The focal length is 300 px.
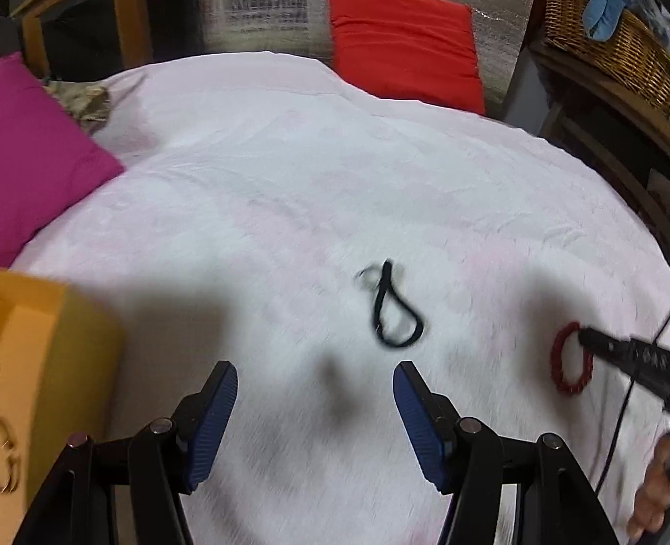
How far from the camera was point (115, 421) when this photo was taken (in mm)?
124

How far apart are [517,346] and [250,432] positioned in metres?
0.186

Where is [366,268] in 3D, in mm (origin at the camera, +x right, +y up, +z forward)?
(23, 3, 217)

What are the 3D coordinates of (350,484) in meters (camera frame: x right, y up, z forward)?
(0.010, -0.108, 0.126)

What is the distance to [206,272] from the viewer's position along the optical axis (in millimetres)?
199

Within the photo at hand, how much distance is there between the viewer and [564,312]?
0.670 feet

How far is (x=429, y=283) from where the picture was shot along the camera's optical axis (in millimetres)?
213

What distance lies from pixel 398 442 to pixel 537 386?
110 mm

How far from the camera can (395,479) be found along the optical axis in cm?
12.9

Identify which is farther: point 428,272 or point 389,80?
point 389,80

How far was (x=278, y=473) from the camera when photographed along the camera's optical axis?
12.5cm

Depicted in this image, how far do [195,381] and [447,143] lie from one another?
40.2 cm

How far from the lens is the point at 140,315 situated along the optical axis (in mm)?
171

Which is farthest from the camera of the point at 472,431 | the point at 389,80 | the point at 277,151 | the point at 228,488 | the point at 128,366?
the point at 389,80

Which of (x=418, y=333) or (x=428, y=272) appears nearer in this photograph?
(x=418, y=333)

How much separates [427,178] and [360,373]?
0.223m

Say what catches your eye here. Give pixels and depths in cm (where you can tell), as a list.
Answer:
- ring (392,306)
- red cushion (404,36)
- orange box (68,335): 9.7 cm
- wicker basket (608,45)
- silver foil panel (264,1)

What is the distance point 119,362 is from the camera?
0.483 ft
